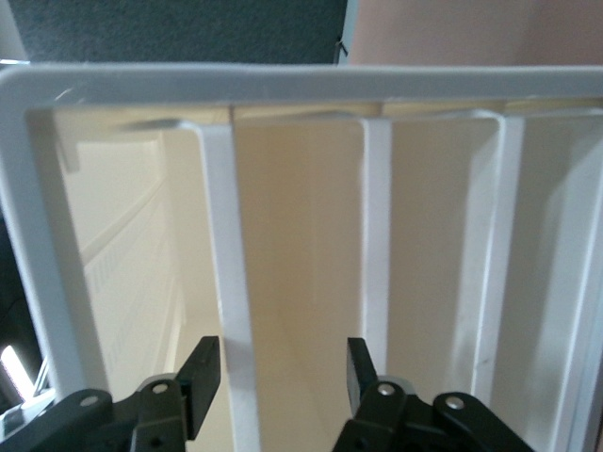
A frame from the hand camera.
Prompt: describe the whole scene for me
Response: The camera looks into a white plastic container or rack split into tall, narrow slots by upright dividers. Two black gripper fingers reach in from the bottom edge. Behind the container there's a dark grey textured surface and a pinkish-beige area, with a bright light at the lower left.

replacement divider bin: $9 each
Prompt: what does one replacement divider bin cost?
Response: $9

Prompt: Tell me by how much the spot at pixel x=474, y=193 is farther from the camera than the spot at pixel x=371, y=423. Use centimetres. Just the number.
Response: 10.0

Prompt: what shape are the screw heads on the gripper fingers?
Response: round

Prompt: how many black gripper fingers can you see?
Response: two

